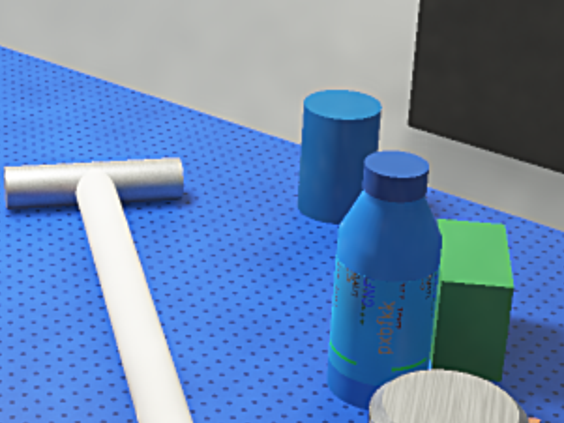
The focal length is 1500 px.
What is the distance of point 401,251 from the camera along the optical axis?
71.6 cm

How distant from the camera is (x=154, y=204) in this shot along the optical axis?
37.02 inches

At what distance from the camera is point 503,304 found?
2.515ft

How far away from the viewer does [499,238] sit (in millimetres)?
808

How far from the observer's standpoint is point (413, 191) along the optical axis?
713mm

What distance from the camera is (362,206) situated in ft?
2.375
